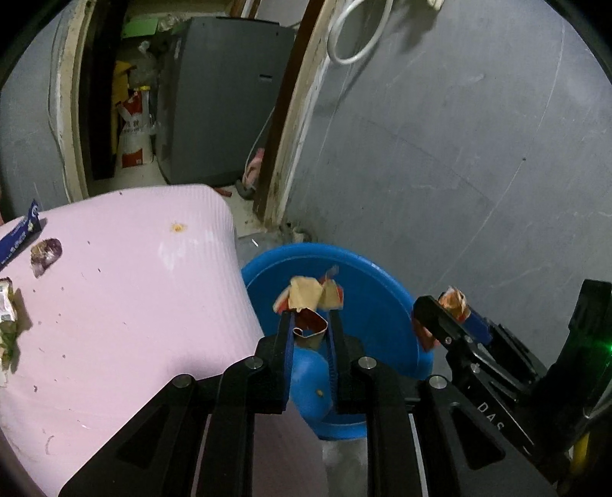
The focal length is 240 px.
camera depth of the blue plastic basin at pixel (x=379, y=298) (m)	0.353
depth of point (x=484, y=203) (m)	0.425
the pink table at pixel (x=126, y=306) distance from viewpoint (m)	0.113
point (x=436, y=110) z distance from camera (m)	0.440
